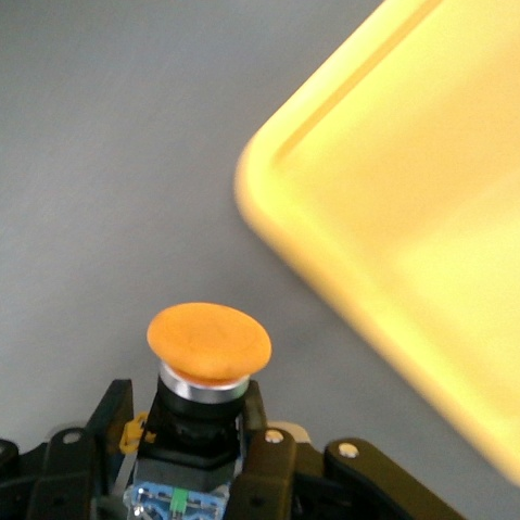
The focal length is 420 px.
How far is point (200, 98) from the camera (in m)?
0.239
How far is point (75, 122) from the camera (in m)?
0.247
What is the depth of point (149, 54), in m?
0.232
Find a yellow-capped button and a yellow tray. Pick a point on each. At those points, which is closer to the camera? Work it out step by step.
Yellow-capped button: pixel (210, 344), depth ~ 12.7 cm
Yellow tray: pixel (417, 206), depth ~ 25.1 cm
Compare the depths: 12.7 < 25.1
Closer to the camera: yellow-capped button
